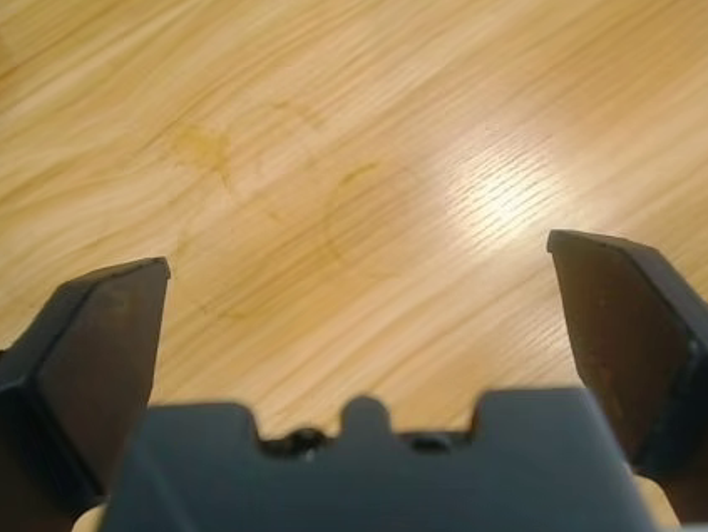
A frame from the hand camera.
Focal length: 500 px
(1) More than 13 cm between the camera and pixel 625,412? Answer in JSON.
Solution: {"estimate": false}
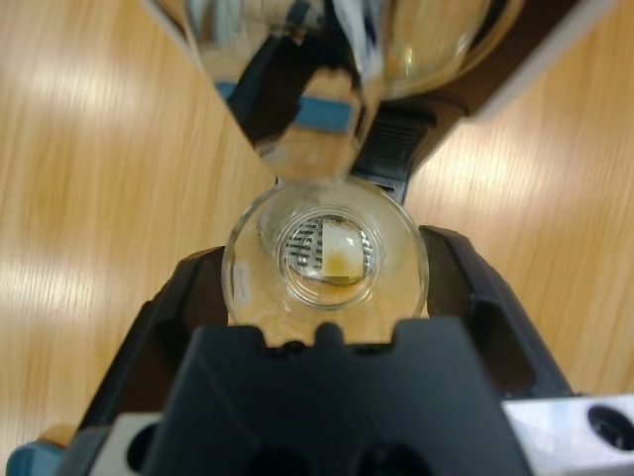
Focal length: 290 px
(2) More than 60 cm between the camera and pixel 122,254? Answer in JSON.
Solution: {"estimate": false}
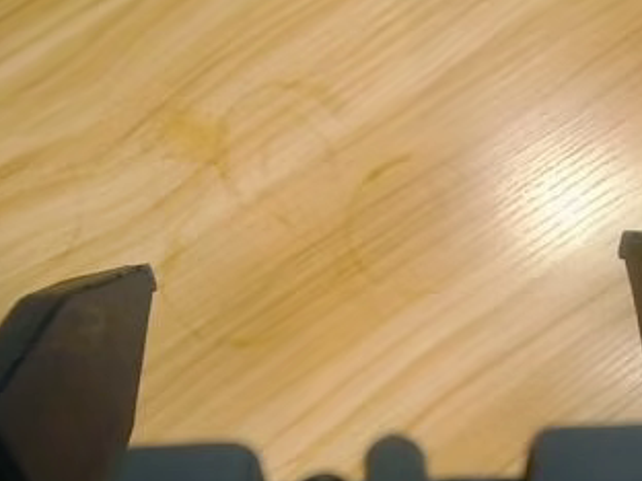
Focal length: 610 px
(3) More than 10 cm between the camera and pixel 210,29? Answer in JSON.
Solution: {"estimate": true}
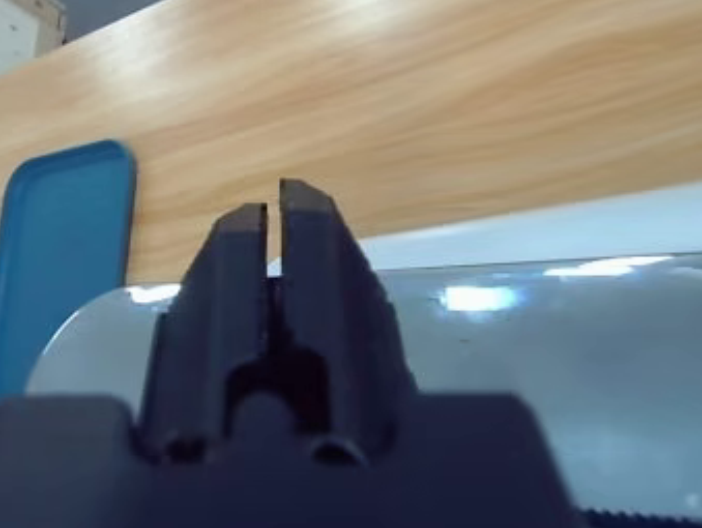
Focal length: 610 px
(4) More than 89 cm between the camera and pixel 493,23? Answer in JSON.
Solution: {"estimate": false}
